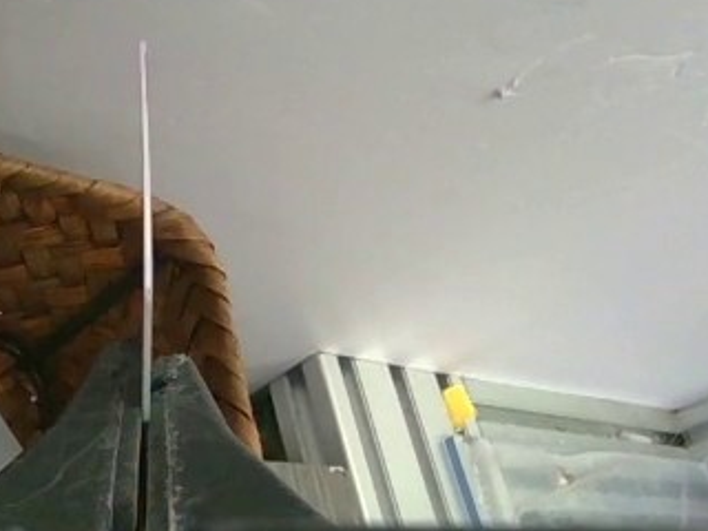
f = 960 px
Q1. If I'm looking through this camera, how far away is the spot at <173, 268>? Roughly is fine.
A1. About 9 inches

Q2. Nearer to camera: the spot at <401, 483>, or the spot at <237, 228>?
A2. The spot at <237, 228>

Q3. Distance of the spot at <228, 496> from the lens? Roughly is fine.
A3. About 3 inches

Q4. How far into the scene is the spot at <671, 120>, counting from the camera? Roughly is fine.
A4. About 11 inches

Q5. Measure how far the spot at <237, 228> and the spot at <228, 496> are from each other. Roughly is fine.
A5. About 7 inches

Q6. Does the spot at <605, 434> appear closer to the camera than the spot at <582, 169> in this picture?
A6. Nope

